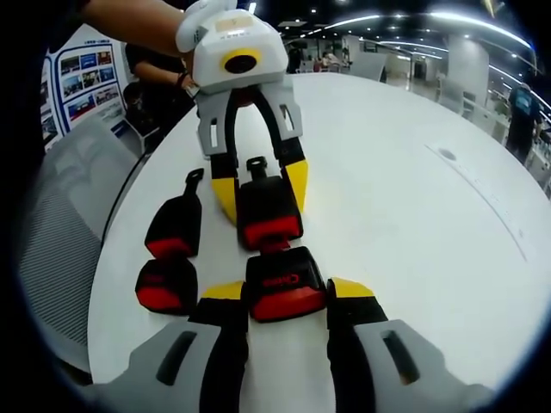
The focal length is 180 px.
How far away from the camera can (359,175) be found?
0.212 metres

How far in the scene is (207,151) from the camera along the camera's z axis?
5.74 inches

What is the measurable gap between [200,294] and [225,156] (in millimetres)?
119

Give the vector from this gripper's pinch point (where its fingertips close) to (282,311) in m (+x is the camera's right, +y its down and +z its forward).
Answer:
(-0.003, 0.003, -0.028)

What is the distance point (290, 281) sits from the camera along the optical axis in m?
0.106

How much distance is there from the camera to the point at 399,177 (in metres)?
0.202

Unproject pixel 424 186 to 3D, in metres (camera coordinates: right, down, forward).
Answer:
(0.190, -0.024, 0.184)

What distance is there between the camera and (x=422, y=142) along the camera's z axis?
27.7 cm

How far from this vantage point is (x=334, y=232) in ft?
0.511

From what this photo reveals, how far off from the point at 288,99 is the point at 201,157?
0.212 meters

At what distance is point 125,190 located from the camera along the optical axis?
265mm

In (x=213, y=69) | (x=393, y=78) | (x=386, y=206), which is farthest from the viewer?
(x=393, y=78)

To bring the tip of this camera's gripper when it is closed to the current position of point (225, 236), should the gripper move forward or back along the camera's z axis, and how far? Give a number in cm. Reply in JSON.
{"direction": "forward", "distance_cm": 4.1}

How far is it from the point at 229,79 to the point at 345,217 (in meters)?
0.155

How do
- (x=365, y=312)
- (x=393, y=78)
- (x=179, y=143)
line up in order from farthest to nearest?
(x=393, y=78)
(x=179, y=143)
(x=365, y=312)

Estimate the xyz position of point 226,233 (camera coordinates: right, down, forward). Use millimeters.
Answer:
(-51, 28, 169)

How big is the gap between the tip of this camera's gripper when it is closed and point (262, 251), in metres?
0.033

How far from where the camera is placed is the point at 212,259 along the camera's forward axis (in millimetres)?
149

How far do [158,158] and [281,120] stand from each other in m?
0.342

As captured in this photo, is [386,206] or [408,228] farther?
[386,206]

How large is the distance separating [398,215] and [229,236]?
0.556 ft

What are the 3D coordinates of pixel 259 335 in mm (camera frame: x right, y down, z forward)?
(-14, 89, 99)

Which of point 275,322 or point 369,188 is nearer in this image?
point 275,322

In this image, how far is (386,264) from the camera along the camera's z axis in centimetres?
12.5

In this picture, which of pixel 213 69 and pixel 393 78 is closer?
pixel 213 69

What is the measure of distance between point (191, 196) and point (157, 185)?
141mm

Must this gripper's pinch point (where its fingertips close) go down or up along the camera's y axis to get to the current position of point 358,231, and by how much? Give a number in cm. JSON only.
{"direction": "up", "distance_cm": 3.8}
